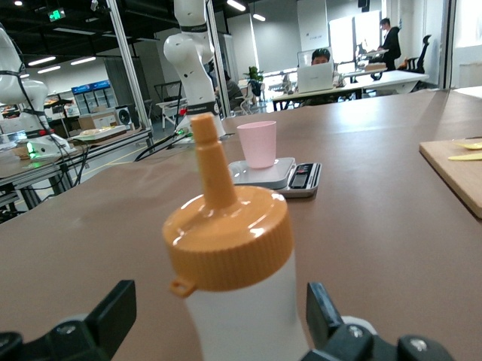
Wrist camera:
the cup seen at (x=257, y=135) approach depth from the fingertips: 0.393m.
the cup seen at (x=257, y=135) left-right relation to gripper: Right.
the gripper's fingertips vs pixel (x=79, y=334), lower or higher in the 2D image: Higher.
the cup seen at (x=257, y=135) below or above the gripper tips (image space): Above.
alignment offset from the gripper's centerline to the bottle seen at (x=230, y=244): Right 0.006m, up 0.045m.
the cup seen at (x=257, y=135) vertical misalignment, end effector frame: Up 0.101m.
